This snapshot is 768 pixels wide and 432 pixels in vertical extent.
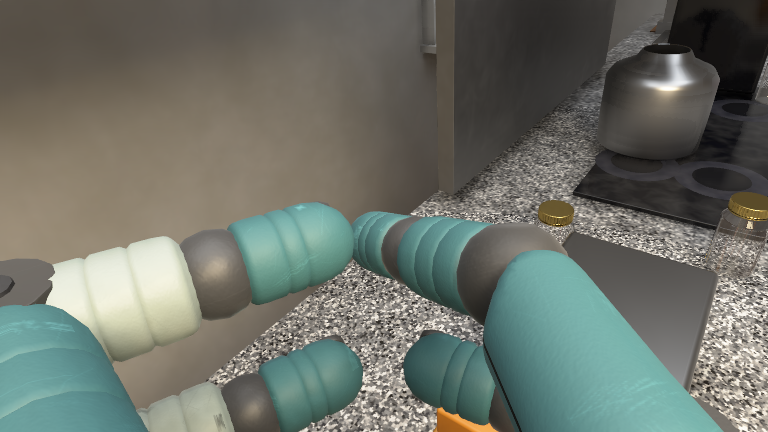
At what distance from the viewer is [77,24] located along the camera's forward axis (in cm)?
101.4

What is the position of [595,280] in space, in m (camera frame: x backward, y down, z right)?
(-0.577, 0.078, 0.256)

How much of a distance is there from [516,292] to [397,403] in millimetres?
620

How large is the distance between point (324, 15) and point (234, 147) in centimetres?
53.7

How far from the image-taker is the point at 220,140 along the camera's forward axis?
54.14 inches

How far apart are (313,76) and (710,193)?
1175mm

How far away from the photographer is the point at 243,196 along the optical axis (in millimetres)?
1498

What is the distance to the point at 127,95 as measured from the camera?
1.136m

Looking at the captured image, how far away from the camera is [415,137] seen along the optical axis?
7.250ft

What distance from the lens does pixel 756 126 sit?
4.078 feet

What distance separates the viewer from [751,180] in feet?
3.347

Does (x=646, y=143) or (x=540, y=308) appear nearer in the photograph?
(x=540, y=308)

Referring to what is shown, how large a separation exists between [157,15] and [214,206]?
53.3 centimetres

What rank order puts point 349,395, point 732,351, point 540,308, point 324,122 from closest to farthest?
point 540,308
point 349,395
point 732,351
point 324,122

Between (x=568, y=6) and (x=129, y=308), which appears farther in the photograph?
(x=568, y=6)

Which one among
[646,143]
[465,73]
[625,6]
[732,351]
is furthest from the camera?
[625,6]

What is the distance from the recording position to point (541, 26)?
3.897 feet

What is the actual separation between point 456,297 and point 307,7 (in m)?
1.583

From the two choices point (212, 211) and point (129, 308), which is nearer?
point (129, 308)

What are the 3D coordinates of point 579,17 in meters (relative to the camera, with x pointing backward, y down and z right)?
(-1.399, -0.583, 0.574)

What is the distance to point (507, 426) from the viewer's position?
0.323 ft

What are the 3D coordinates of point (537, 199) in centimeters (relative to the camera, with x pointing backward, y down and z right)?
(-104.7, -3.6, 33.7)

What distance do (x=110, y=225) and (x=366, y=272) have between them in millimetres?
725
